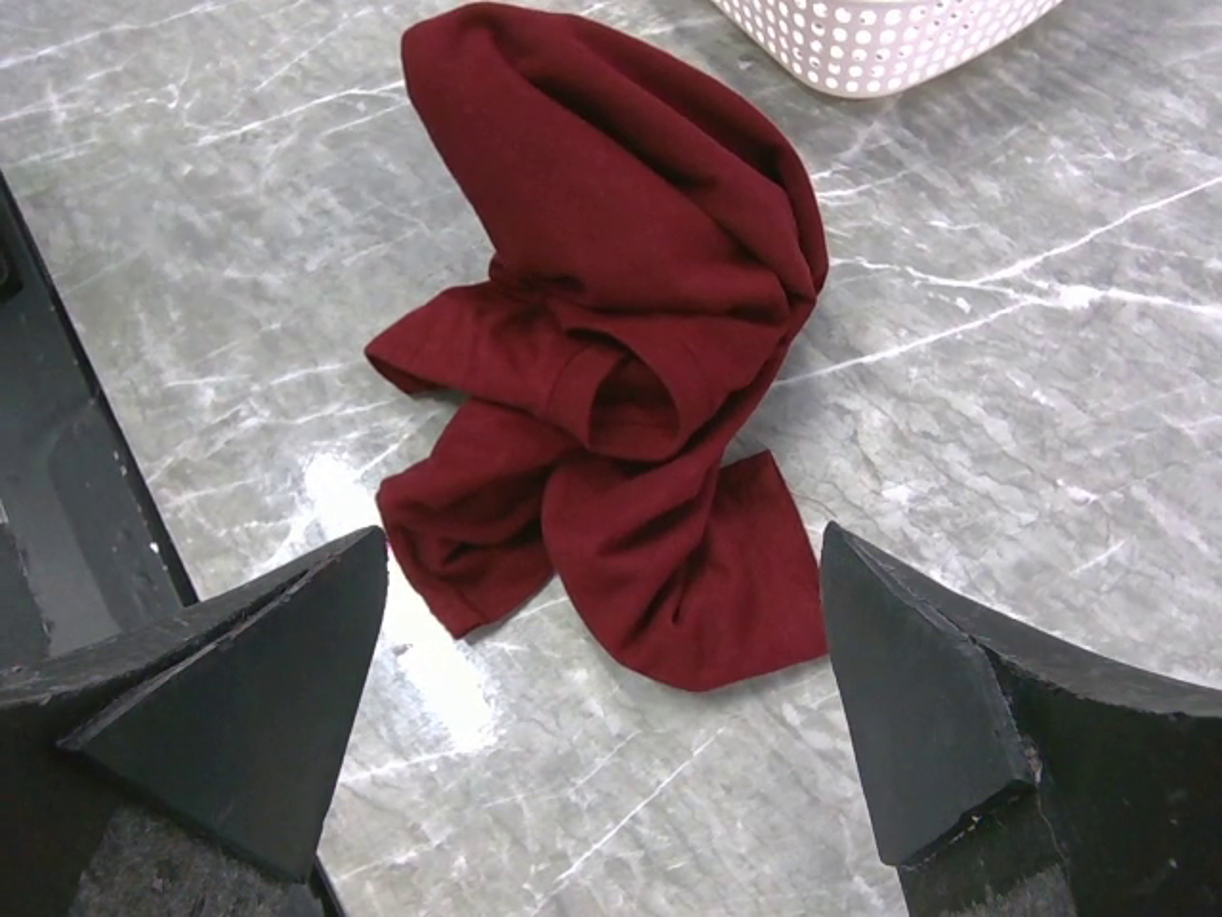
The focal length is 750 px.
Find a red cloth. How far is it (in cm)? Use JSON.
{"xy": [646, 209], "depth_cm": 28.3}
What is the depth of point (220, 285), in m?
0.436
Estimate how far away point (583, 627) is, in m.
0.334
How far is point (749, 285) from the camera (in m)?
0.296
